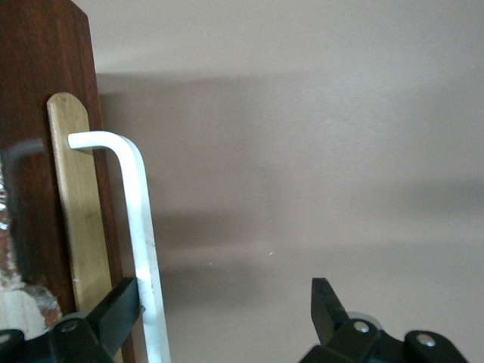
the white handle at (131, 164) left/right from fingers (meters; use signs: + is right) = -0.043
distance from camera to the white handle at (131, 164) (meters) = 0.140
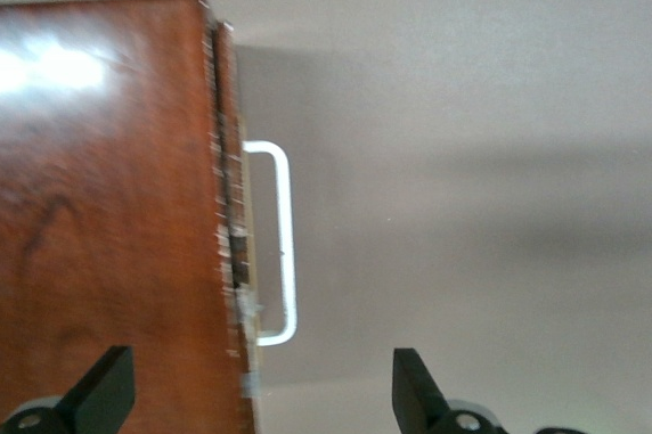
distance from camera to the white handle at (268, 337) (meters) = 0.530
